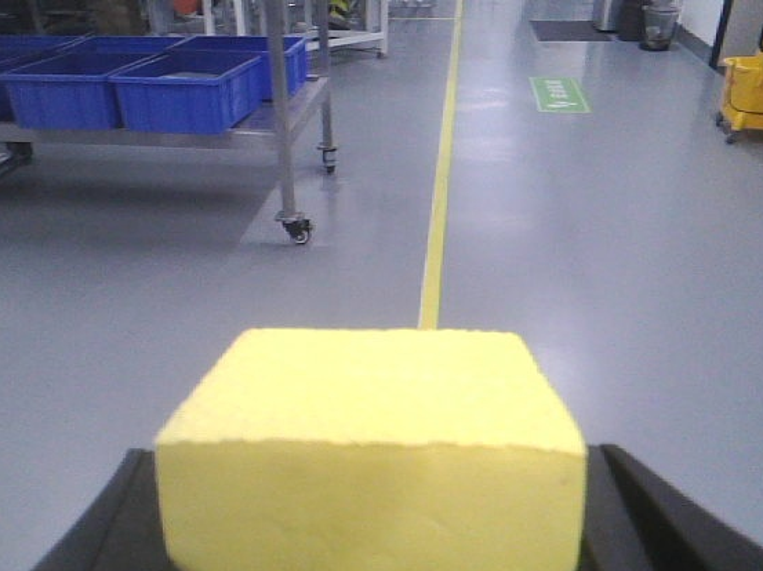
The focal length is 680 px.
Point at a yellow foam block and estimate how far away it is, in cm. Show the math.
Position in the image: (373, 483)
Opposite edges: (159, 495), (584, 495)
Size in pixels = 584 - 159 = 425 px
True size ≈ 5.0 cm
Distance = focal length * true size / size in pixels = 680 * 5.0 / 425 = 8.0 cm
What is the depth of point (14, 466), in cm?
146.1
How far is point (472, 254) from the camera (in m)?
2.24
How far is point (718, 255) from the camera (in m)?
2.20
